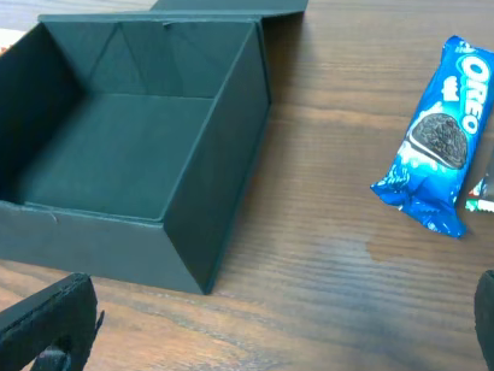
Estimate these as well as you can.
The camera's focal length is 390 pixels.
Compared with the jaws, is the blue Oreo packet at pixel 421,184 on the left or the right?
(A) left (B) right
B
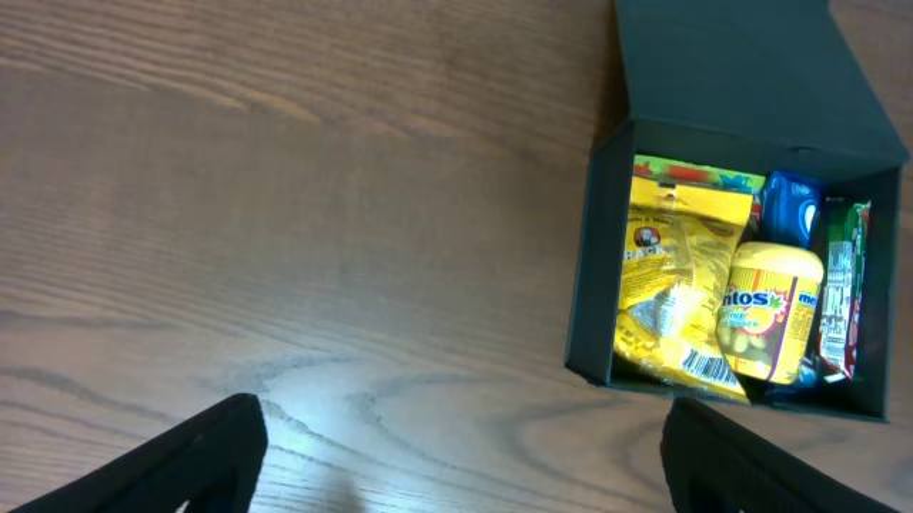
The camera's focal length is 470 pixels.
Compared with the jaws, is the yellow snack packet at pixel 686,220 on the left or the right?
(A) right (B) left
A
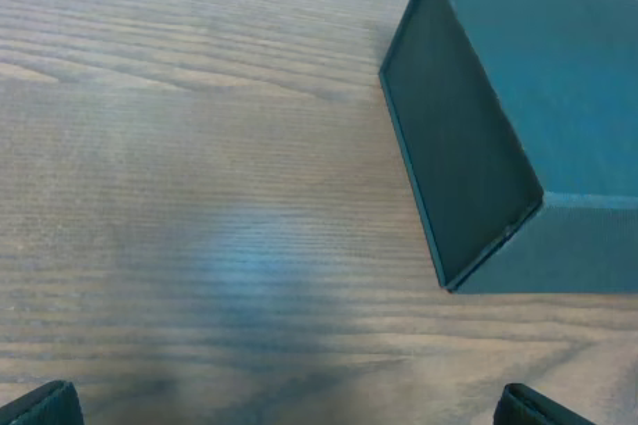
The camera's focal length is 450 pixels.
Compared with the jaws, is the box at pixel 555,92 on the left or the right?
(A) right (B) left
A
